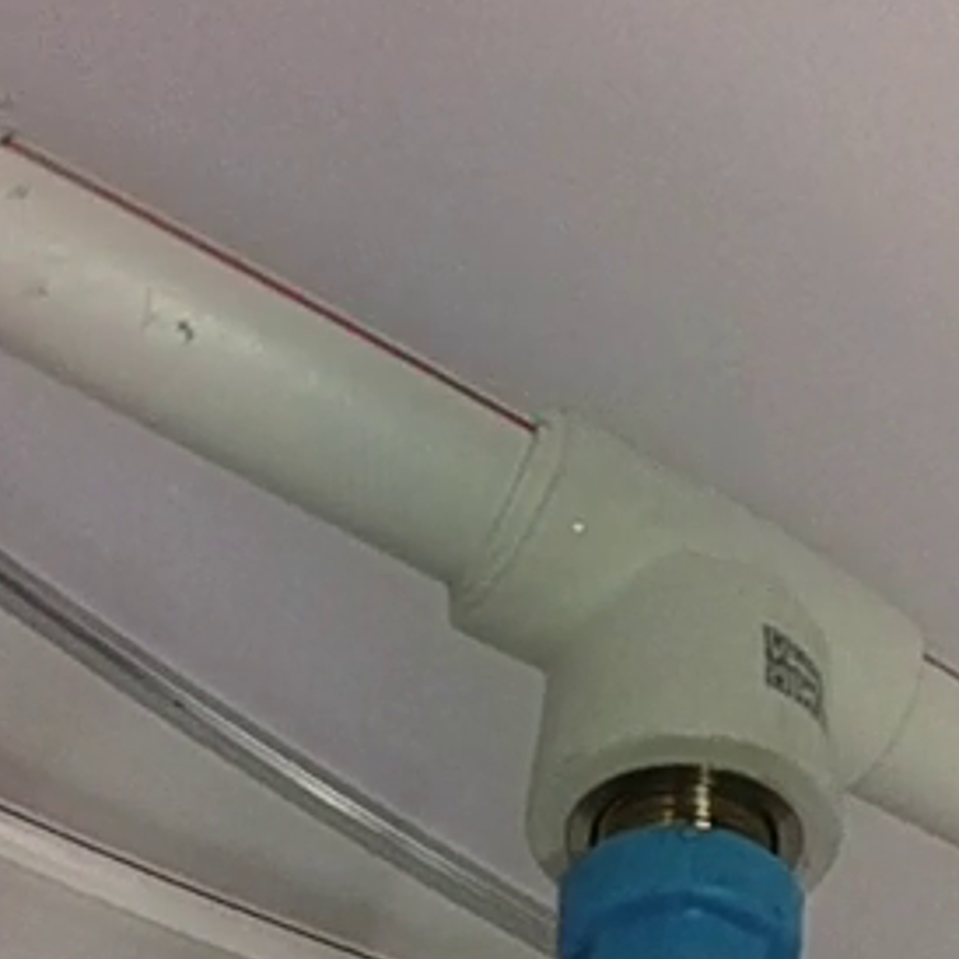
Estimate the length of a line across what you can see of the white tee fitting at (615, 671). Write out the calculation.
True size ~ 5.1 cm
Edges: (457, 585), (838, 793)
Size in the image = sqrt((838 - 457)**2 + (793 - 585)**2) = 434 px
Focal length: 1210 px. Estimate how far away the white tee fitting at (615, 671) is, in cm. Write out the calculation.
Depth = focal length * true size / size in the image = 1210 * 5.1 / 434 = 14.2 cm
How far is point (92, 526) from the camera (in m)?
0.588
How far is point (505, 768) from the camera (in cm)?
62.0
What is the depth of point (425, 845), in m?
0.639
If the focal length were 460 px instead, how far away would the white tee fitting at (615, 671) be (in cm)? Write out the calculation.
Depth = focal length * true size / size in the image = 460 * 5.1 / 434 = 5.4 cm
